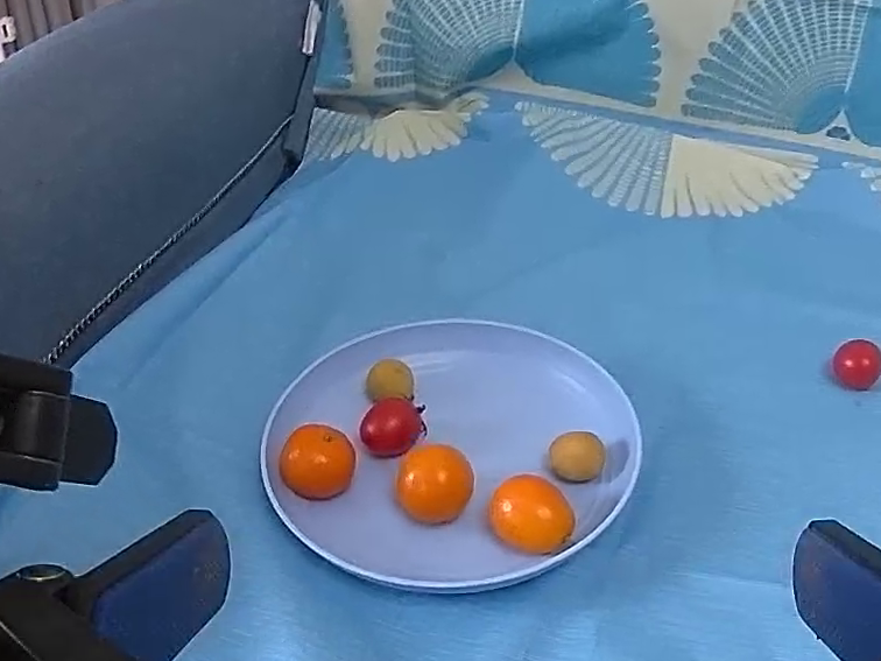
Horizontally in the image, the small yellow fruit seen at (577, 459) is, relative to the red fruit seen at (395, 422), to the right.
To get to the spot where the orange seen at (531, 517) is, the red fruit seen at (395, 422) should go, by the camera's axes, 7 cm right, 4 cm down and 5 cm back.
